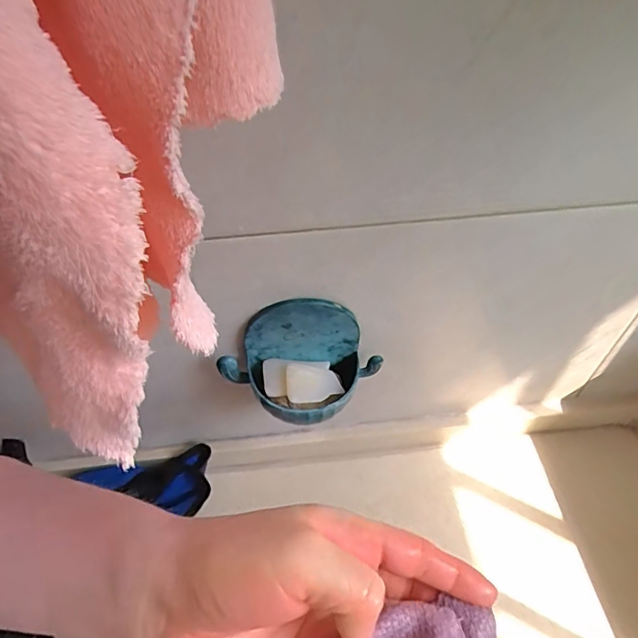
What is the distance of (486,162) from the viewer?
0.29 m

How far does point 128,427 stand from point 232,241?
6.25 inches

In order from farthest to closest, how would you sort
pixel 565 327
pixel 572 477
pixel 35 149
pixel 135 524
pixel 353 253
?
pixel 572 477
pixel 565 327
pixel 353 253
pixel 135 524
pixel 35 149

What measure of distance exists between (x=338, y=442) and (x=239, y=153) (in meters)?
0.36

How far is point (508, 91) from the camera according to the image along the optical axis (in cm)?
25.8

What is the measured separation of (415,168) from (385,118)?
0.04 m

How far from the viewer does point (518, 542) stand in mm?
494

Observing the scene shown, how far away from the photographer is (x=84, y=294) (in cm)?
13.1

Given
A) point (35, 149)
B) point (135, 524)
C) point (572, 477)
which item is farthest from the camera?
point (572, 477)

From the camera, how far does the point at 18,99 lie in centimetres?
9.5

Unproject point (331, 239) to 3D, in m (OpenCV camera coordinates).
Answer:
(0.008, -0.052, 0.323)

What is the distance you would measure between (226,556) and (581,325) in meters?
0.36

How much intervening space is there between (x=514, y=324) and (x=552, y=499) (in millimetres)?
239

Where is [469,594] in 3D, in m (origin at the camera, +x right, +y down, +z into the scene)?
(0.072, 0.132, 0.236)

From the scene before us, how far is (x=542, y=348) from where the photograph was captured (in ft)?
1.49

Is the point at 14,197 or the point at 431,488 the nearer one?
the point at 14,197

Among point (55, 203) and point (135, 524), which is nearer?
point (55, 203)

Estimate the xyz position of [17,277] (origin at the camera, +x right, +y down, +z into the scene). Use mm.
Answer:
(-82, -11, 135)

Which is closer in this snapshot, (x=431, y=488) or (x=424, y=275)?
(x=424, y=275)

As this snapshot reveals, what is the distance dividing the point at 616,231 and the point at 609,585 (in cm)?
35.7

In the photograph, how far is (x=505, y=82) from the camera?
253 millimetres

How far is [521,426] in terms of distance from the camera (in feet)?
1.83

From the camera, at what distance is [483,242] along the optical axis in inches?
13.38
